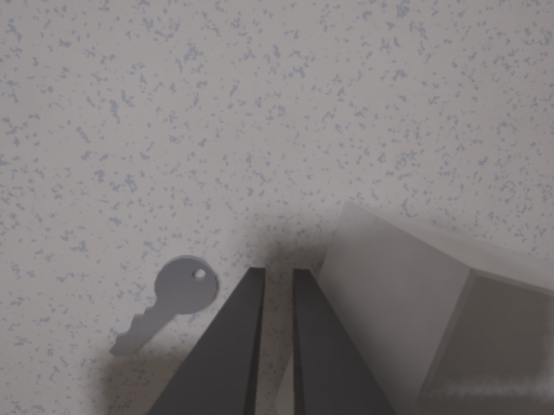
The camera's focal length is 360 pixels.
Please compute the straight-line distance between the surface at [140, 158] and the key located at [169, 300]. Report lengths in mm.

Just about 44 millimeters.

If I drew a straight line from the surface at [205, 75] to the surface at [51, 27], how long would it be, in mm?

The distance is about 41 millimeters.

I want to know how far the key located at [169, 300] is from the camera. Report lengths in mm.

Around 113 millimeters.

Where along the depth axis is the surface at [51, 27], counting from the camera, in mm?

The surface at [51, 27] sits about 96 millimeters away.

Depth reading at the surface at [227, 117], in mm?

Somewhere near 108 millimeters.

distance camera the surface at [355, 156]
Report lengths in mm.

Its depth is about 116 millimeters.

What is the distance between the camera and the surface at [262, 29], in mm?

Around 104 millimeters.

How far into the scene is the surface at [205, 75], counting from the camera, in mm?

104 millimeters from the camera.

